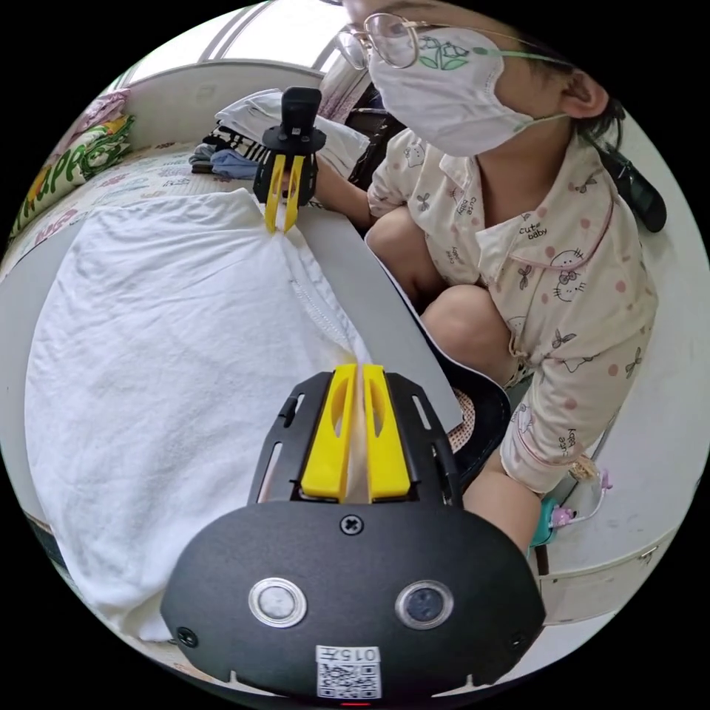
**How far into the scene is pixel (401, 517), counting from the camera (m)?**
about 0.046 meters

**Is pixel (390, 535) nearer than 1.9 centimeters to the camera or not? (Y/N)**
N

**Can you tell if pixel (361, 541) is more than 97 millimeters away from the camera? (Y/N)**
N

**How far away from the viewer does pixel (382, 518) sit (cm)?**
about 4.6 centimeters

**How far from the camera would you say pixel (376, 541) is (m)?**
about 0.041 meters

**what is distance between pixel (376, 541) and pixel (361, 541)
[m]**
about 0.004 meters

